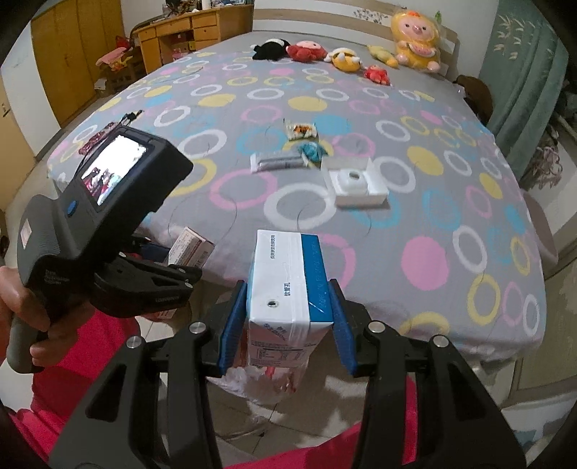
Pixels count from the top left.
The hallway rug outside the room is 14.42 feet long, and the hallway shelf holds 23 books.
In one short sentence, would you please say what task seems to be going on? A person is using a hand-held gripper to move a small box.
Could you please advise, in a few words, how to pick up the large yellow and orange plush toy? Grasp its soft body gently
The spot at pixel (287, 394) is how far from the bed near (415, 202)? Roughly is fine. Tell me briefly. About 0.47 metres, straight-line.
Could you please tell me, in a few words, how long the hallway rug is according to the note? 14.42 feet long
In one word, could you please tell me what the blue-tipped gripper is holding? Box
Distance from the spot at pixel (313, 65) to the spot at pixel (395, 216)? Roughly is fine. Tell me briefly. approx 0.85 metres
